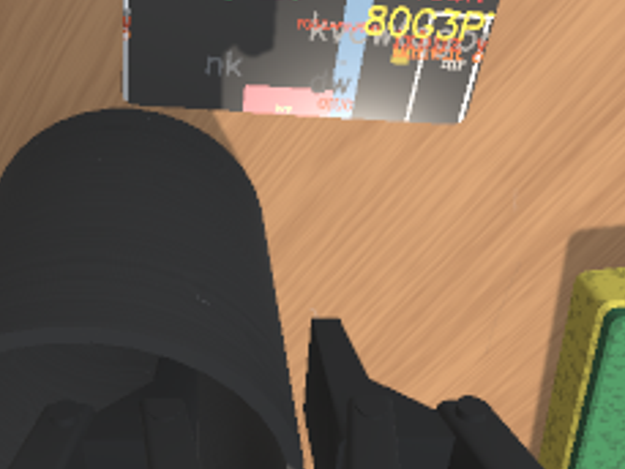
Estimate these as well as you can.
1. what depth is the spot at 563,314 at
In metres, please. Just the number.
0.230
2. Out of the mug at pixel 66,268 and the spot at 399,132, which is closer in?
mug at pixel 66,268
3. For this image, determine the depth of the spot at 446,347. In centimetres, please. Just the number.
23.1
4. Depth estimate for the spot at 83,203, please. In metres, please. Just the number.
0.133
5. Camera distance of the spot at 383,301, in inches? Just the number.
8.6
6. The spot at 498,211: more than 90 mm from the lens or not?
yes
